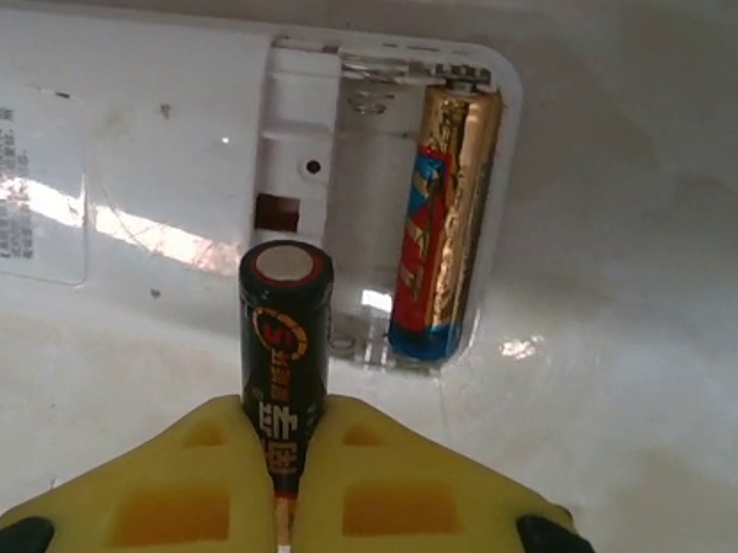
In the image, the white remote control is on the left.
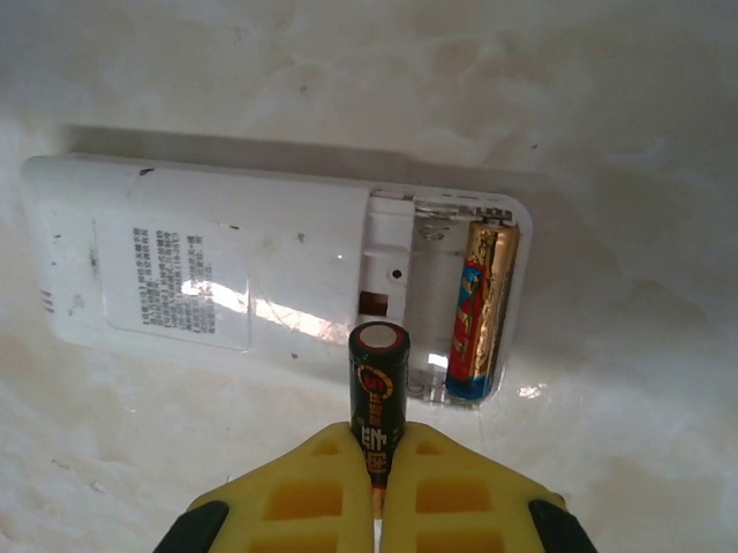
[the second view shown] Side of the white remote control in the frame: left.
